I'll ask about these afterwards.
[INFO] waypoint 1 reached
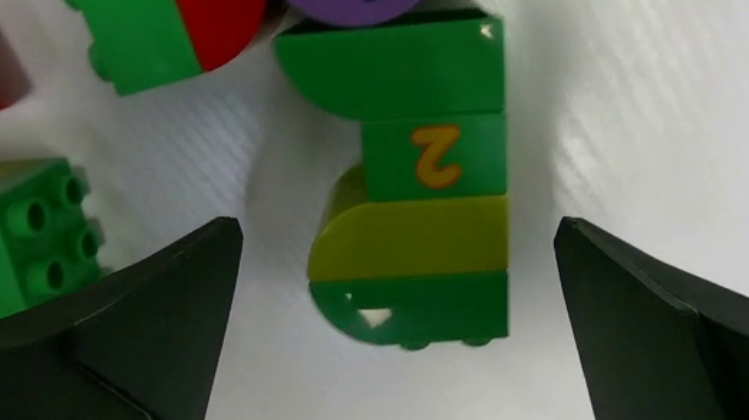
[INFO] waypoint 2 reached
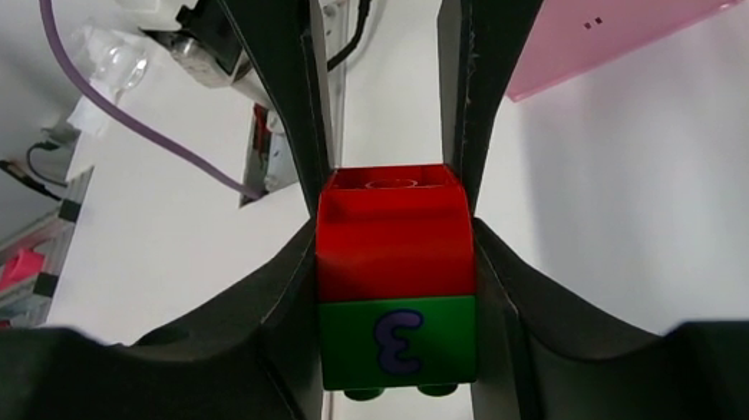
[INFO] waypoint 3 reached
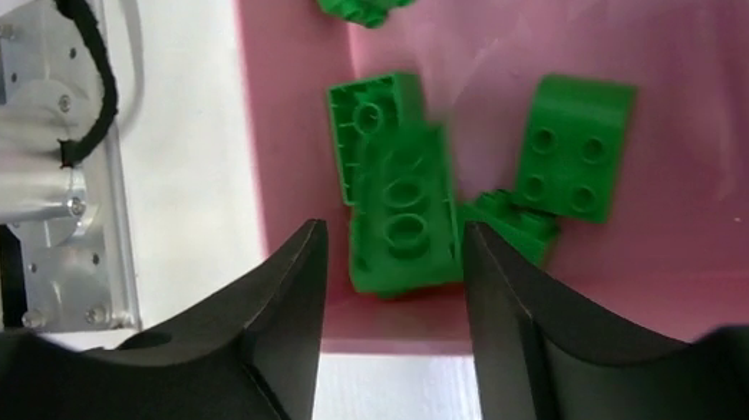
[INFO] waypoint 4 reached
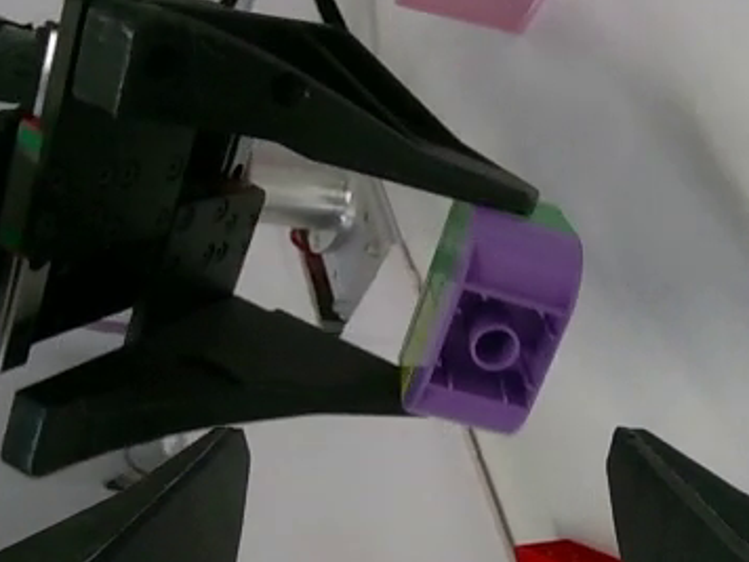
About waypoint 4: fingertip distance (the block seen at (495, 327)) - 7 centimetres
